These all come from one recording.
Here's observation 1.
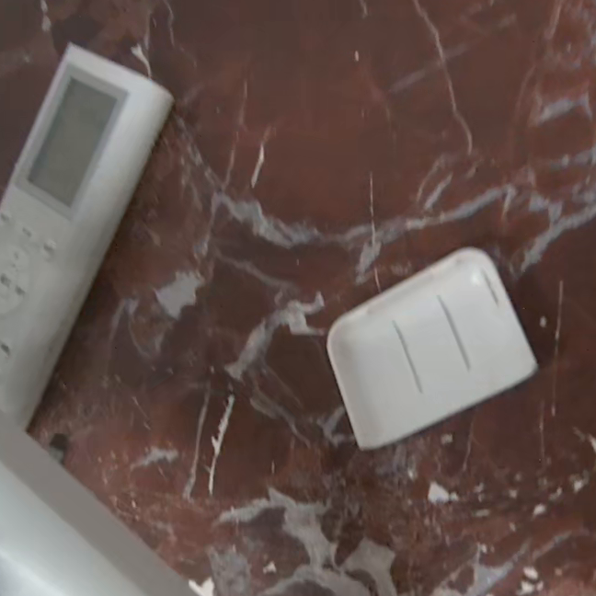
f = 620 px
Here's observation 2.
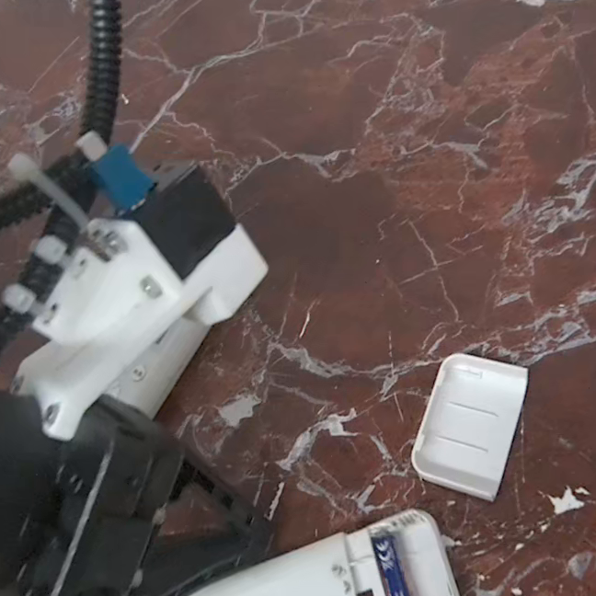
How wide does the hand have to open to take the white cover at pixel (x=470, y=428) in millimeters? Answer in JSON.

{"estimate_mm": 39}

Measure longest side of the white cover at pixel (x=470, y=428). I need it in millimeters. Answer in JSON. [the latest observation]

{"estimate_mm": 55}

